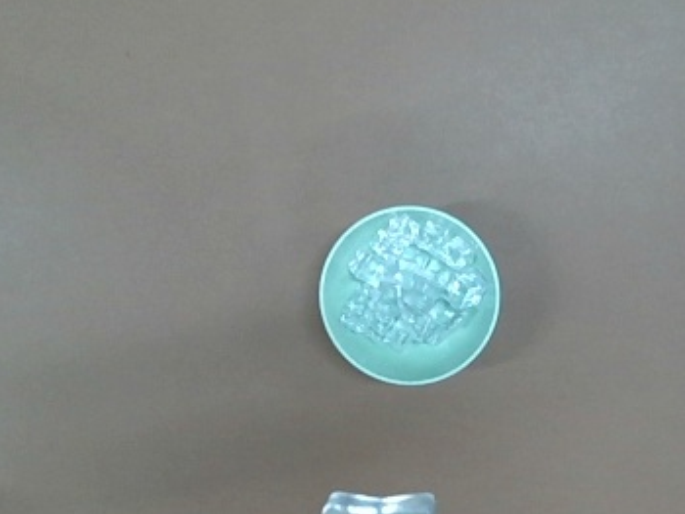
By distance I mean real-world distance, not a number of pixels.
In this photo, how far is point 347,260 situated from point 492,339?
0.134 m

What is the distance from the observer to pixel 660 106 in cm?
56.9

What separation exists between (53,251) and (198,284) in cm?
12.5

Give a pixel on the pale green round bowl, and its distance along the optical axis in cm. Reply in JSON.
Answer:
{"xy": [408, 298], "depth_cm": 58.7}

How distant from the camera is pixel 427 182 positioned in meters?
0.603

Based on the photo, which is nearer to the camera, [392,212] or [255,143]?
[392,212]

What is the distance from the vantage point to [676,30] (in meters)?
0.563

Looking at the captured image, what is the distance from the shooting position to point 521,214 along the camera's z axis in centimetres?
59.3

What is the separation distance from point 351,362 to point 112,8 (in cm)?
33.7

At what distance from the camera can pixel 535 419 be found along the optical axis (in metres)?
0.604

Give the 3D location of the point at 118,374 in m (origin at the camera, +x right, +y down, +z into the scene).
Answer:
(-0.188, 0.101, 0.659)

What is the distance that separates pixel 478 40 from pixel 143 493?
1.546 ft

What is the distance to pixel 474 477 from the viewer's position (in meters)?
0.617

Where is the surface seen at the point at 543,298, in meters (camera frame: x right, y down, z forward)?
(0.161, 0.033, 0.595)

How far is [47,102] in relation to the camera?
648 mm

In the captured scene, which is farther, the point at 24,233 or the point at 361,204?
the point at 24,233

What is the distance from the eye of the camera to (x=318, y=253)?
622mm

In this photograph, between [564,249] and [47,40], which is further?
[47,40]
